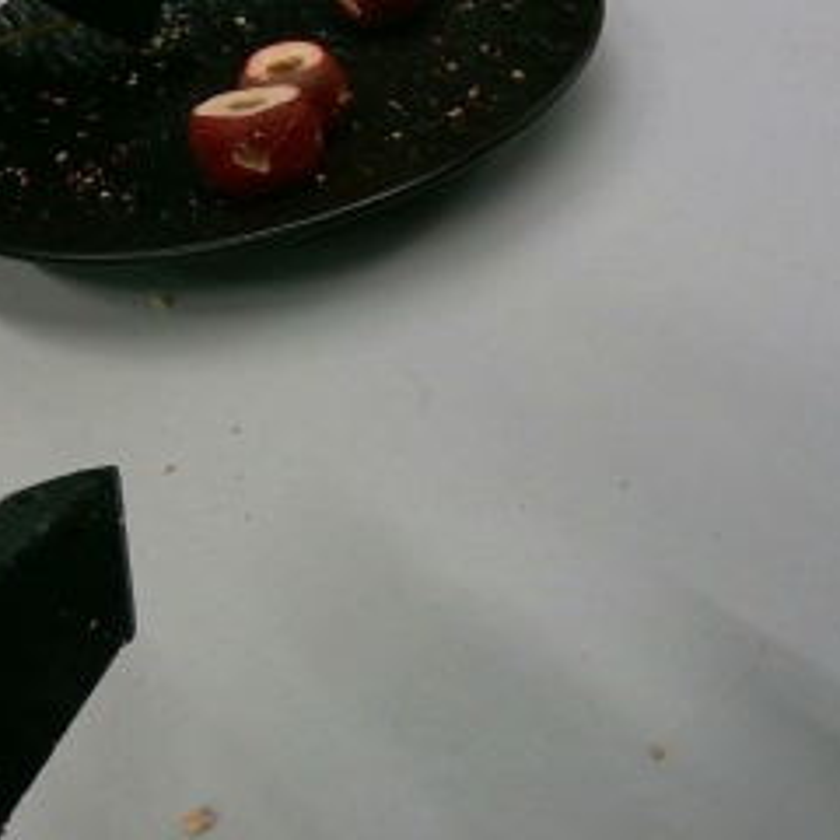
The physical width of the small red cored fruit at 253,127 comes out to 3.0 cm.
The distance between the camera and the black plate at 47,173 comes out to 20.8 cm.
